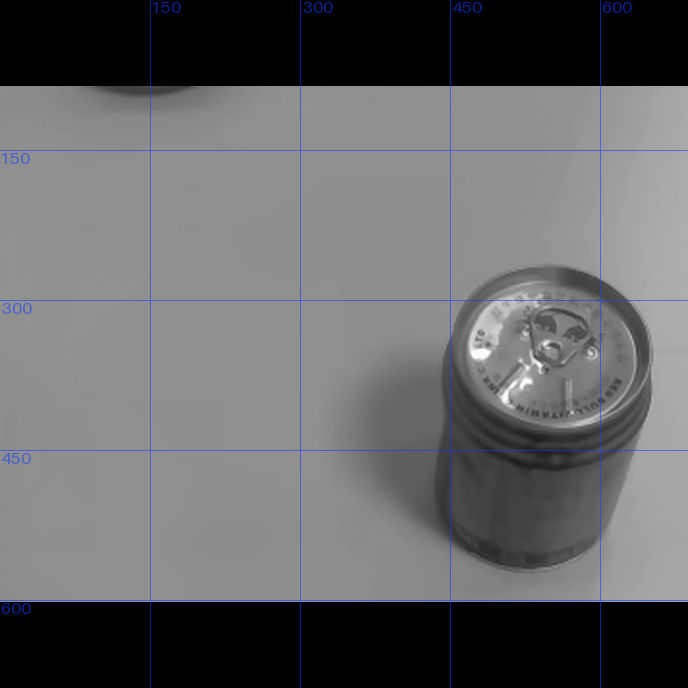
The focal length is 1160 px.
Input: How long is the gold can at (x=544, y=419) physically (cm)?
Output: Around 10.3 centimetres, longest side.
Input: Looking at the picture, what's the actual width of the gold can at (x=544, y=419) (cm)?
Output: Best guess: 6.1 centimetres.
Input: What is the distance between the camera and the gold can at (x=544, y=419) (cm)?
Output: I'd estimate 33.5 centimetres.
